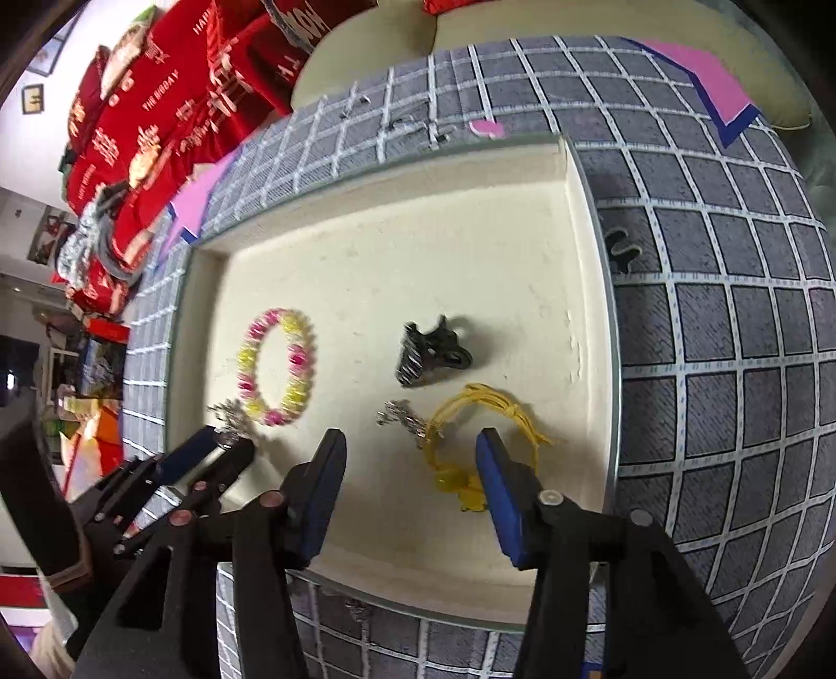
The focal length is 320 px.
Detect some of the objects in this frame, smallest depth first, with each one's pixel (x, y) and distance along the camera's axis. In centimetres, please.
1. yellow bracelet: [449, 478]; 13.2 cm
2. black hair clip: [421, 353]; 13.2 cm
3. white tray: [504, 243]; 14.5 cm
4. pink yellow beaded bracelet: [293, 323]; 18.7 cm

